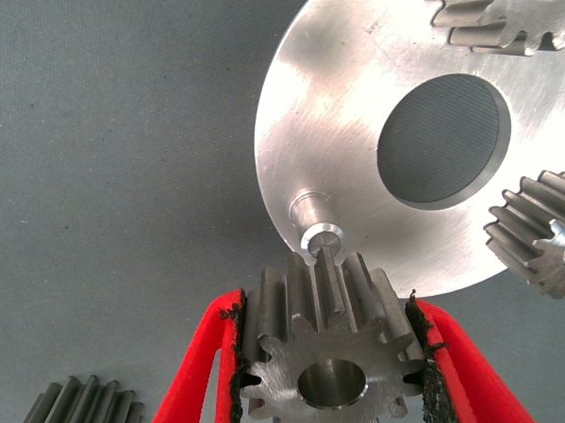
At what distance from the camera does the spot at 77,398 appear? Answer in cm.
17.7 cm.
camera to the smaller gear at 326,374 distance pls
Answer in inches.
3.3 in.
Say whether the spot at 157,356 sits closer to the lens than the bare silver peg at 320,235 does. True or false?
False.
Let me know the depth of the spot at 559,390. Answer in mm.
229 mm.
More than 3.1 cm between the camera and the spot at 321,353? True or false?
True.
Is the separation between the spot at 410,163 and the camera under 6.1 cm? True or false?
False.
